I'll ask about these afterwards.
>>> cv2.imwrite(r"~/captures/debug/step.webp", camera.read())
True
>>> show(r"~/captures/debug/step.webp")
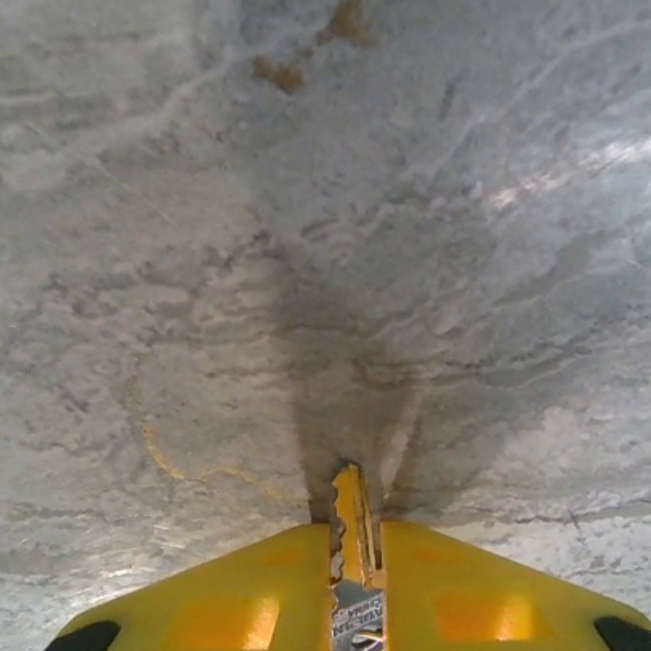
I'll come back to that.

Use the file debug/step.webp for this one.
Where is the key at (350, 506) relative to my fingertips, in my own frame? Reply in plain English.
1 millimetre left, 13 millimetres up and 3 millimetres back from the fingertips.
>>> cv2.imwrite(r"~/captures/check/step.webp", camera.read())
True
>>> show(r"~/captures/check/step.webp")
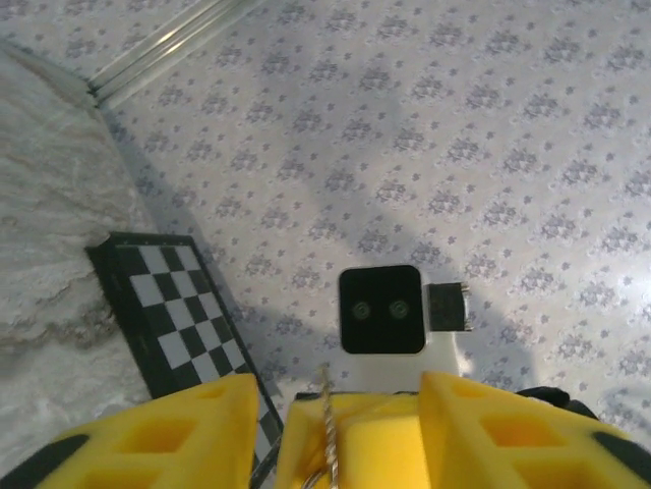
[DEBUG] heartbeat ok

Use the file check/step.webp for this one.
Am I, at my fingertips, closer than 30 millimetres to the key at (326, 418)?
yep
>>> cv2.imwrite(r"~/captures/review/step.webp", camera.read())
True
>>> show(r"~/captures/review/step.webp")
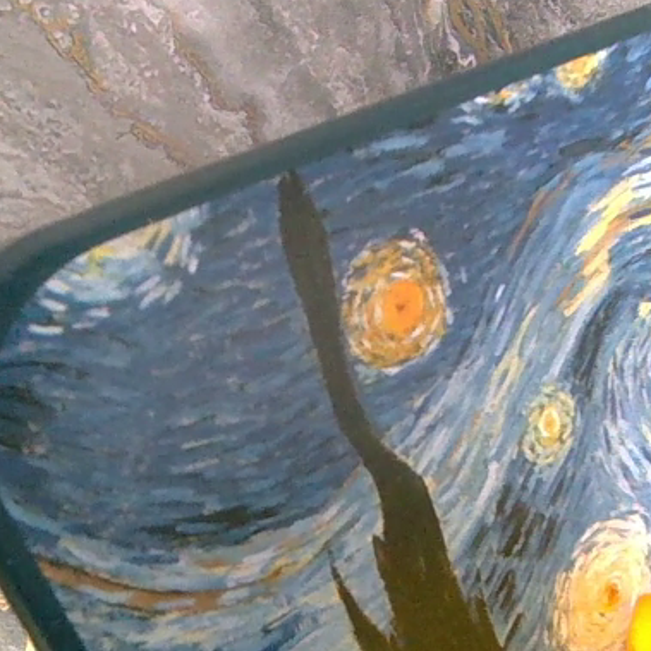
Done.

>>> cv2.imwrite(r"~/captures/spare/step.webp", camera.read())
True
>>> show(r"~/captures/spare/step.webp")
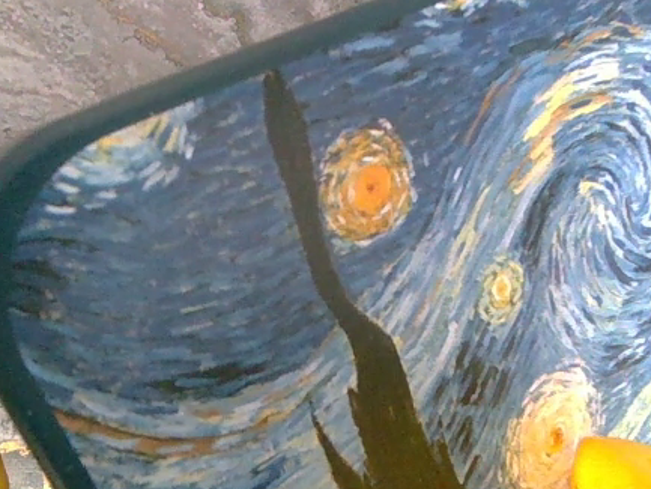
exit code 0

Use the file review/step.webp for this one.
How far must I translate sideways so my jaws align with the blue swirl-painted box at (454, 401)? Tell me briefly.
Roughly 16 millimetres right.
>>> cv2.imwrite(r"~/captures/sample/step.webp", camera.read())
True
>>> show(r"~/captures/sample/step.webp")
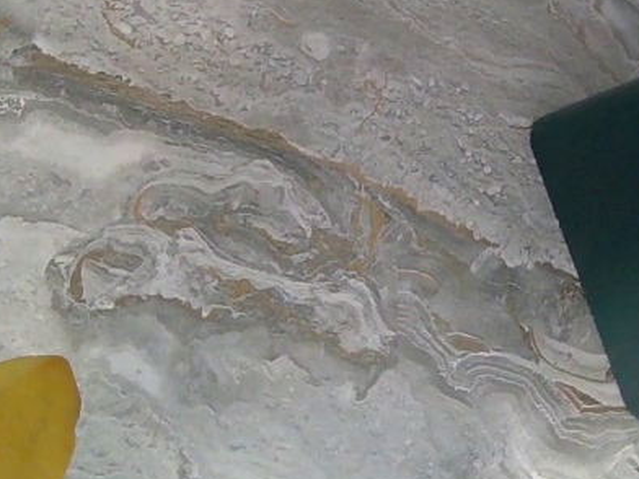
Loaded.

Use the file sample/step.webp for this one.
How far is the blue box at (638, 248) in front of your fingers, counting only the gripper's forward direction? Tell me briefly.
Close to 107 millimetres.
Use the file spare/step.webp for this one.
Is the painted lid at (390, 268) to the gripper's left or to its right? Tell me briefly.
Pretty sure it's right.
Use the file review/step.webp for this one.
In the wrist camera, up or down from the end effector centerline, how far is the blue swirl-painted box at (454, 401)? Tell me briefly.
Looks like 40 millimetres up.
